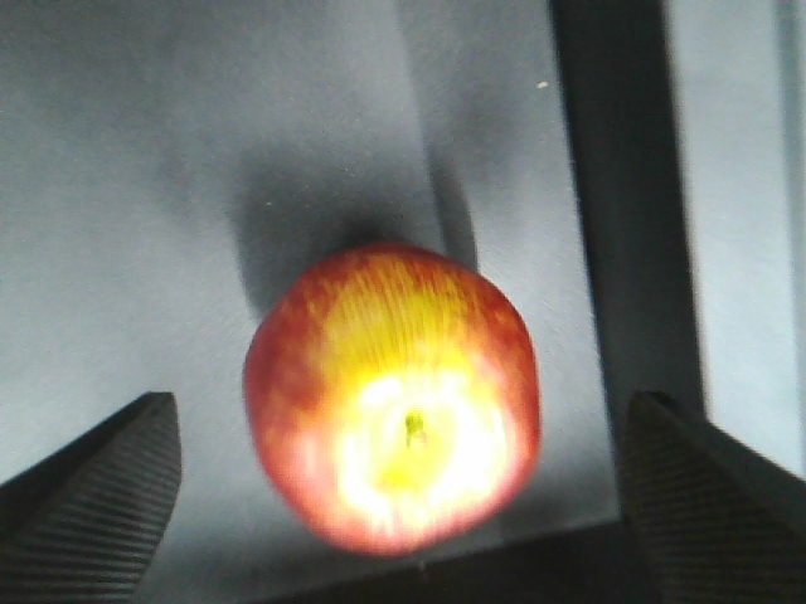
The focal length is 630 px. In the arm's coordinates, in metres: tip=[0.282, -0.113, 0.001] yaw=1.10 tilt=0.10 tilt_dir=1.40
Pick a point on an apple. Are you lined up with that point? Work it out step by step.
Apple: at (391, 371)
Spot straight below the gripper: (398, 393)
Offset right in the picture ≈ -0.001 m
Offset up in the picture ≈ 0.004 m
Picture right, in the arm's axes = (cos(yaw), sin(yaw)) = (cos(1.10), sin(1.10)) = (0.454, 0.891)
Picture up, in the arm's axes = (-sin(yaw), cos(yaw)) = (-0.891, 0.454)
Move = offset right × picture right + offset up × picture up = -0.001 × (0.454, 0.891) + 0.004 × (-0.891, 0.454) = (-0.004, 0.001) m
Target = tip + move = (0.282, -0.113) + (-0.004, 0.001) = (0.278, -0.112) m
Distance to move = √((-0.004)² + 0.001²) = 0.004 m
Lined up (within 0.02 m)? 0.004 < 0.02, so yes
